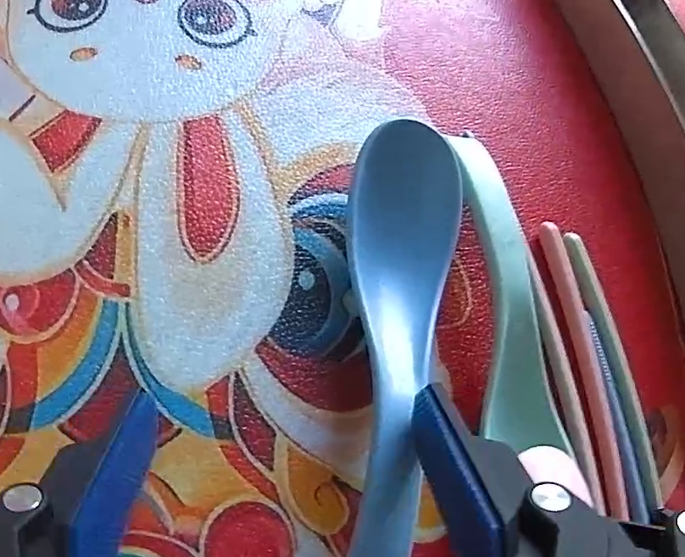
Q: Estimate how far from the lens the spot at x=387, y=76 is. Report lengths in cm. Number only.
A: 19.0
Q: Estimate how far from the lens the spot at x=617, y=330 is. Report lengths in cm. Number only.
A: 19.8
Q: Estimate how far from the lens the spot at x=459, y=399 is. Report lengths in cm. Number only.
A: 15.9
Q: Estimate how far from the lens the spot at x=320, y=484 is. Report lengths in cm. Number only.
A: 13.5
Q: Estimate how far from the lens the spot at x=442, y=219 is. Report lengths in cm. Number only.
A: 15.7
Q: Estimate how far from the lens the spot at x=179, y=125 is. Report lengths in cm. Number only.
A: 15.1
